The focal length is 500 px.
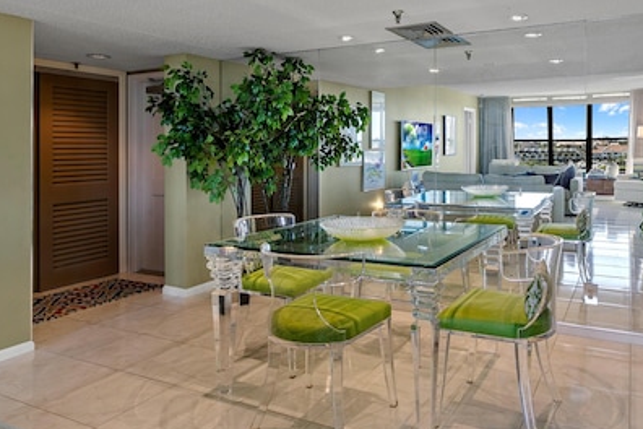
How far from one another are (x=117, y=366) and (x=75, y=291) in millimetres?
2107

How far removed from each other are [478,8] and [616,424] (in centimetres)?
243

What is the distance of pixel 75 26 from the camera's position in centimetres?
369

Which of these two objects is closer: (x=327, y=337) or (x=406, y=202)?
(x=327, y=337)

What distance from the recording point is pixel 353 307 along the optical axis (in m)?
2.54

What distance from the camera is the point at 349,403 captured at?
2738mm

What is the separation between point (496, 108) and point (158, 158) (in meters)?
3.53

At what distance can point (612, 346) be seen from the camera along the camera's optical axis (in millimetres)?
3172

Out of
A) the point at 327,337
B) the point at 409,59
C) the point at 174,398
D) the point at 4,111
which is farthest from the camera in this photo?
the point at 409,59

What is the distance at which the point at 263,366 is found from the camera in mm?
3298

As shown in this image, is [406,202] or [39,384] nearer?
[39,384]

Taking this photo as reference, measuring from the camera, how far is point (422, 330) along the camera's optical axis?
3.60 meters

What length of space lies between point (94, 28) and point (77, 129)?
1.79 m

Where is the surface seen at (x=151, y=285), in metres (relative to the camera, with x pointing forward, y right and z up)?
(5.37, -1.63, -0.67)

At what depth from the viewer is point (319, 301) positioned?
8.67ft

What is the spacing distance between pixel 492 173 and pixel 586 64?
4.14 ft

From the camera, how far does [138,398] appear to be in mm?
2968

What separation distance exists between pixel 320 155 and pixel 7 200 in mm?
2314

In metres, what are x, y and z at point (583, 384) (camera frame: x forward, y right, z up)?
(2.71, 1.47, -0.95)

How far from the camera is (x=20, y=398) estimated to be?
3078 millimetres

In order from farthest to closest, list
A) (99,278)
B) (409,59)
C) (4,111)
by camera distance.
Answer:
(99,278)
(409,59)
(4,111)

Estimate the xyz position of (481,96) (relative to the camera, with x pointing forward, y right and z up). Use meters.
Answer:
(4.37, 1.48, 1.09)

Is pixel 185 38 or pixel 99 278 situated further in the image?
pixel 99 278
